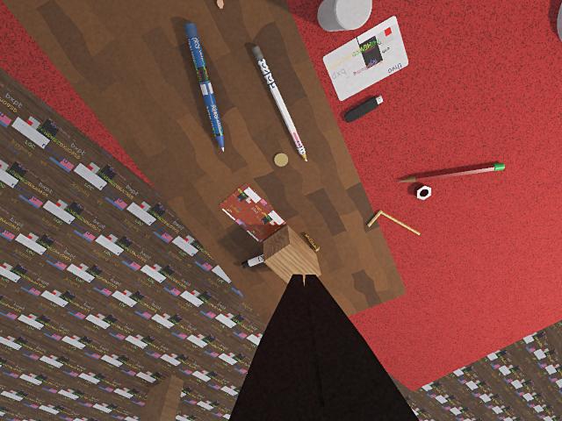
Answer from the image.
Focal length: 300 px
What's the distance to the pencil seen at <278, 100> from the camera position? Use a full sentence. The range from the camera to the pencil seen at <278, 100> is 35.2 cm.
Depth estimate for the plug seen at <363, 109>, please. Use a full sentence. Seen from the camera, the plug seen at <363, 109> lies at a depth of 36.4 cm.
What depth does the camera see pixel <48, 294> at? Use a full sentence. In camera coordinates, pixel <48, 294> has a depth of 146.5 cm.
